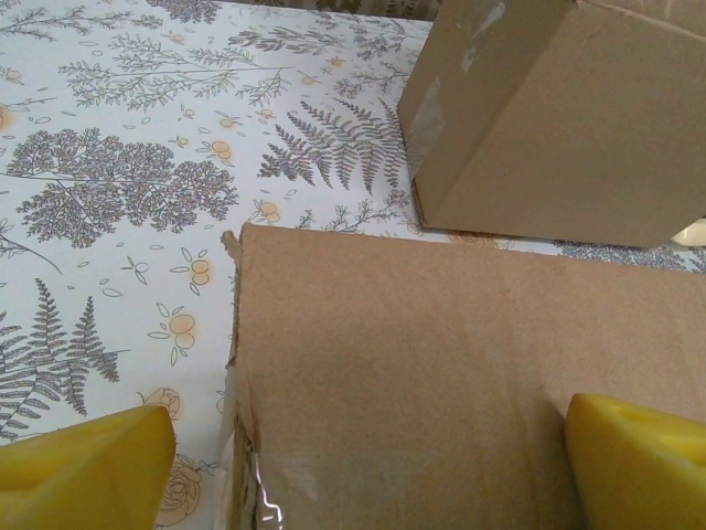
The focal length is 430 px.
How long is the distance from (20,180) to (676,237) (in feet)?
1.661

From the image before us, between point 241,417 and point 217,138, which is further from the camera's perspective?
point 217,138

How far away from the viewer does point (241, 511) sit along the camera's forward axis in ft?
0.218

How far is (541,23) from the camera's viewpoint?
0.654 ft

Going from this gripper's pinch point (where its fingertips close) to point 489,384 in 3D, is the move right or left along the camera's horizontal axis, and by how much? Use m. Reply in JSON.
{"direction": "right", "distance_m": 0.026}

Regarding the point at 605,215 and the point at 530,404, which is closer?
the point at 530,404

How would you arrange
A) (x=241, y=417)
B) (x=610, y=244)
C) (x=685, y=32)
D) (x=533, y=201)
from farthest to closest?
(x=610, y=244), (x=533, y=201), (x=685, y=32), (x=241, y=417)

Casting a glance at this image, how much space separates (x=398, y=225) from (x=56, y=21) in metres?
0.297

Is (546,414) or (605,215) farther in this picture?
(605,215)

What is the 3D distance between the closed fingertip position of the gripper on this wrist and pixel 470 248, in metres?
0.048

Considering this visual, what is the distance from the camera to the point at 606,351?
0.341 ft

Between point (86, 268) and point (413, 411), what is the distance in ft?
0.737

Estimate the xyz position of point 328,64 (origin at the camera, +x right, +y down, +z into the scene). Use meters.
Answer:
(-0.026, -0.180, 0.384)

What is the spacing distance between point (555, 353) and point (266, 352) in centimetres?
6.6

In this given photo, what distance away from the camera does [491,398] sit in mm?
88

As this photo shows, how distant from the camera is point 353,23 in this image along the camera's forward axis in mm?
428

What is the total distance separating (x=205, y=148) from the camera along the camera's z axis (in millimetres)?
300

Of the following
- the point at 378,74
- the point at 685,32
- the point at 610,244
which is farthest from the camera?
the point at 378,74

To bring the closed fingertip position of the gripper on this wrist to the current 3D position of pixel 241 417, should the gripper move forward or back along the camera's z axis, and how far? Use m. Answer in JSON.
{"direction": "back", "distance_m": 0.022}

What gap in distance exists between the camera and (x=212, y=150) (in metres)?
0.300

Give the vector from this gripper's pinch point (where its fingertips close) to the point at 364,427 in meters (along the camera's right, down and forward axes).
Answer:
(0.000, -0.005, -0.016)

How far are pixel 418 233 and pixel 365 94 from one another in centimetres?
14.6

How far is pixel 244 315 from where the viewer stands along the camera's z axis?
0.264 feet

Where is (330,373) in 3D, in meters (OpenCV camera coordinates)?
(-0.005, 0.020, 0.080)

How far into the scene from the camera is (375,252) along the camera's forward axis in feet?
0.319

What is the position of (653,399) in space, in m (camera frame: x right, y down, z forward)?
(0.071, 0.032, 0.102)

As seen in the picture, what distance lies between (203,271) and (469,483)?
0.213m
